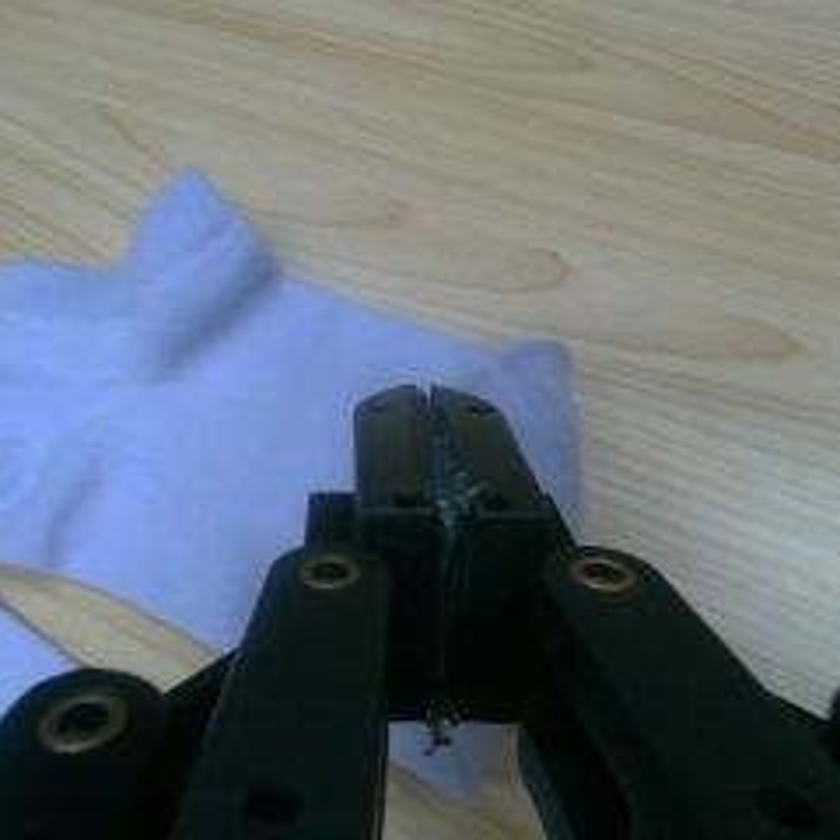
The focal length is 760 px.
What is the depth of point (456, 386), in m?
0.165
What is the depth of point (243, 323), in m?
0.176
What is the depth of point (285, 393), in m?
0.168
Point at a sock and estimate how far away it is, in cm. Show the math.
Location: (120, 435)
Opposite edges: (161, 618), (316, 289)
Size in the image = √((316 - 161)² + (618 - 289)²) = 364 px
Real size ≈ 8.1 cm
Depth = focal length · real size / size in the image = 760 · 8.1 / 364 = 16.9 cm
